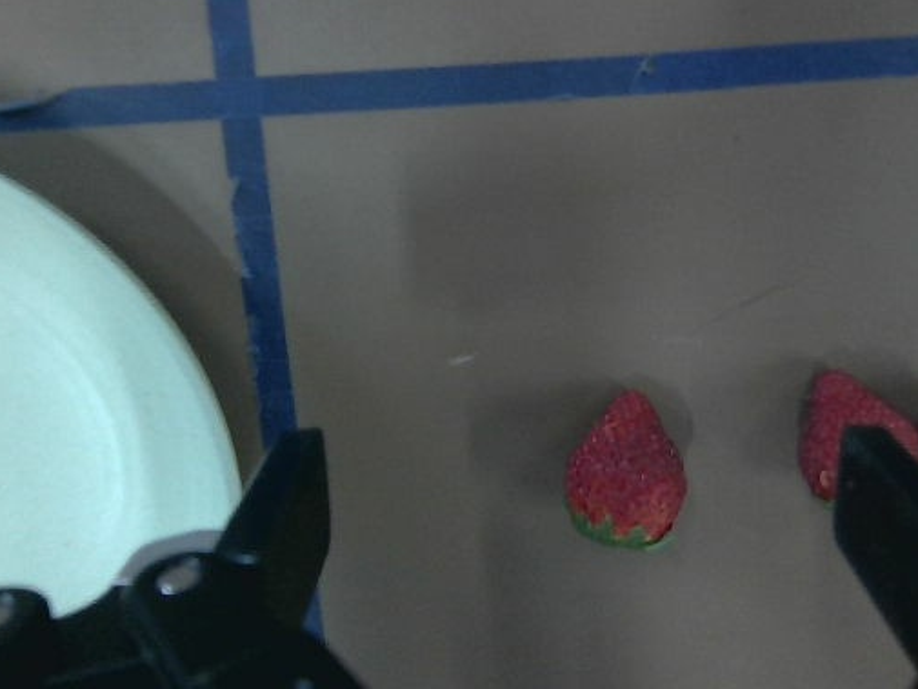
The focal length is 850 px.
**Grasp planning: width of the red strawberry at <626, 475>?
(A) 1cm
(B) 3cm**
(B)

